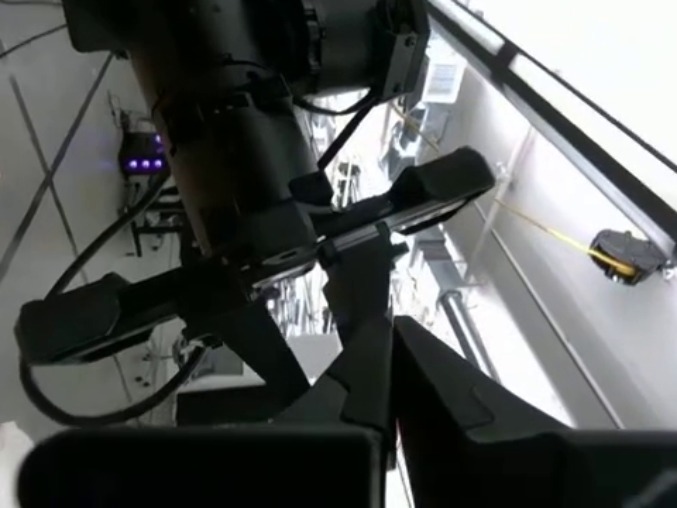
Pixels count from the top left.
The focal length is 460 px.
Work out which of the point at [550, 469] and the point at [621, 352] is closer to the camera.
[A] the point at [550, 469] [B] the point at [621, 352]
A
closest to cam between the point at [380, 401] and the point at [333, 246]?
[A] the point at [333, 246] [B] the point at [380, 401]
B
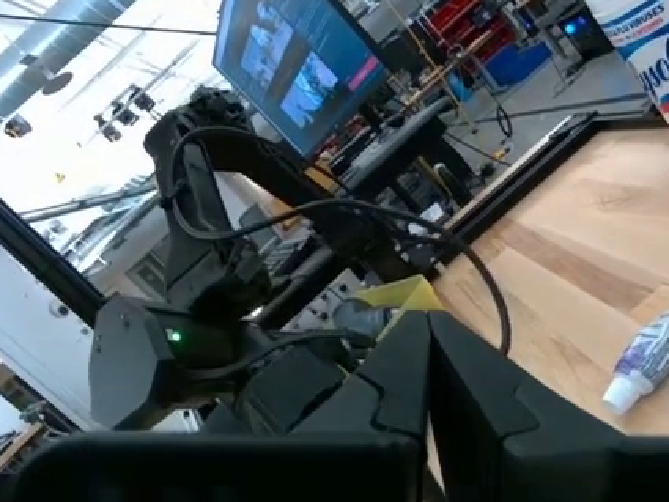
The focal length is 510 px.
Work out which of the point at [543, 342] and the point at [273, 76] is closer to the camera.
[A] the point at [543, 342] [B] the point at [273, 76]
A
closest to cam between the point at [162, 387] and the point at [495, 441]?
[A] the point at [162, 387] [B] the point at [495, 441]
B
